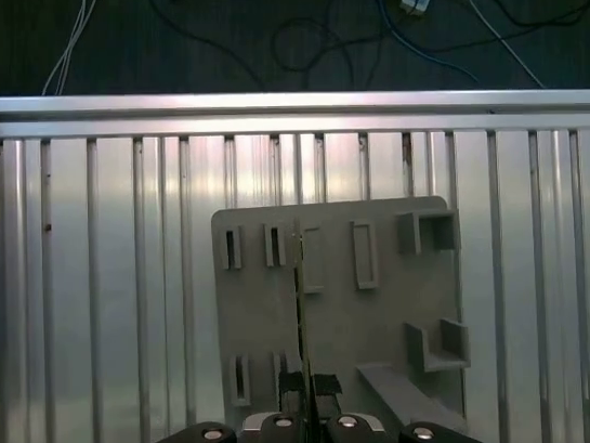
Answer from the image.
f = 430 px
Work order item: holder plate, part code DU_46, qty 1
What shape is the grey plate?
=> Roughly square with rounded corners
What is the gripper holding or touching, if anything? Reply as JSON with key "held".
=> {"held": "a thin, upright strip or rod"}
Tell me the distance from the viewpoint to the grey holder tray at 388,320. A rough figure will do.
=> about 372 millimeters
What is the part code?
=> DU_46
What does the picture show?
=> A gripper at the bottom edge points toward a grey plate with raised holders, lying on a slotted metal surface with loose cables on the dark area beyond.
